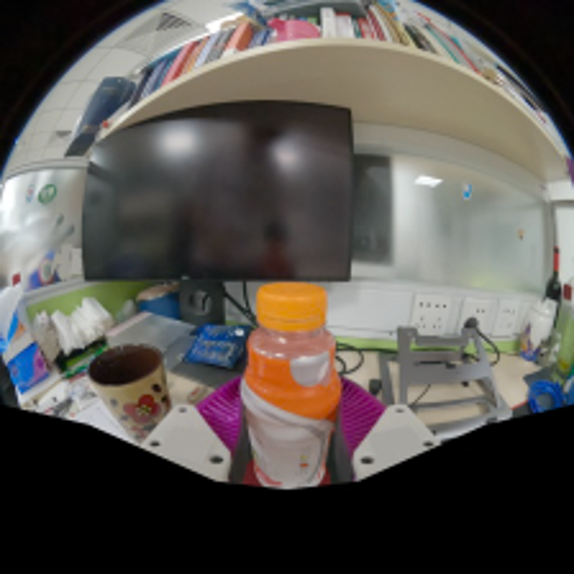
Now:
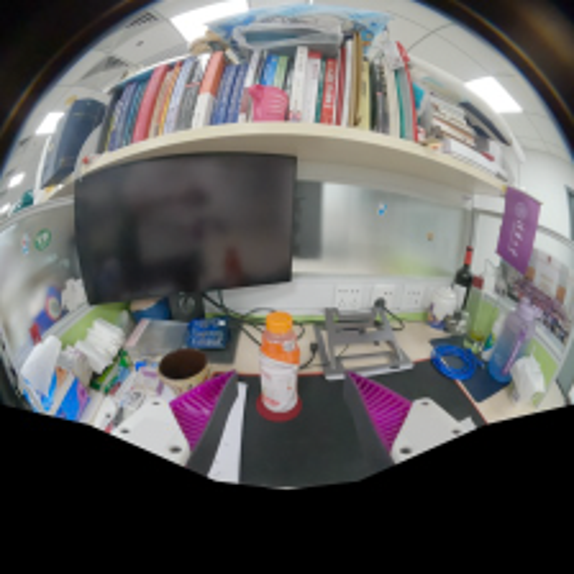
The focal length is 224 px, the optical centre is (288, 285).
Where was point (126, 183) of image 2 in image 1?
[141, 140]
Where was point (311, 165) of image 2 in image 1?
[370, 127]
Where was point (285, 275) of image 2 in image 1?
[343, 272]
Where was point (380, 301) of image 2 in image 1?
[471, 321]
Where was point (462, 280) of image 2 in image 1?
[553, 293]
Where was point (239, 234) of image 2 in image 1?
[273, 199]
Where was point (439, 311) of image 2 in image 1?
[535, 334]
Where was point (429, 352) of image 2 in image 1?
[525, 392]
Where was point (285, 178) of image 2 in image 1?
[338, 130]
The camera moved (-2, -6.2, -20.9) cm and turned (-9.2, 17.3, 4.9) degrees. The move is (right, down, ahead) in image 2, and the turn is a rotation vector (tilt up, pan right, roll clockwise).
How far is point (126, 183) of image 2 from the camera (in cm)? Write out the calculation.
In image 1: (141, 140)
Lens distortion: too large to triangulate
Depth by eye ≈ 34.6 cm
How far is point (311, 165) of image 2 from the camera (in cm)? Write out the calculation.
In image 1: (370, 127)
Lens distortion: too large to triangulate
Depth by eye ≈ 52.2 cm
